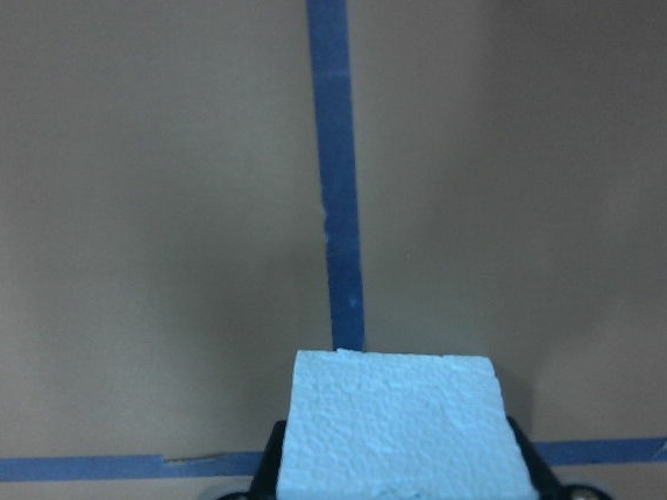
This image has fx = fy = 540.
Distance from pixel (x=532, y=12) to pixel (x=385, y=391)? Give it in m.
0.106
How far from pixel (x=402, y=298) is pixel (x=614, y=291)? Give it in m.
0.062
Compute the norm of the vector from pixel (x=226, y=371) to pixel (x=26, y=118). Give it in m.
0.091
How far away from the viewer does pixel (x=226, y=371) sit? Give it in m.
0.171
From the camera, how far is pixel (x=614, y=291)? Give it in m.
0.156
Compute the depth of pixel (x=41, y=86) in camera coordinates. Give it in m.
0.144
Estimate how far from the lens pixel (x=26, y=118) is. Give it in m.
0.147
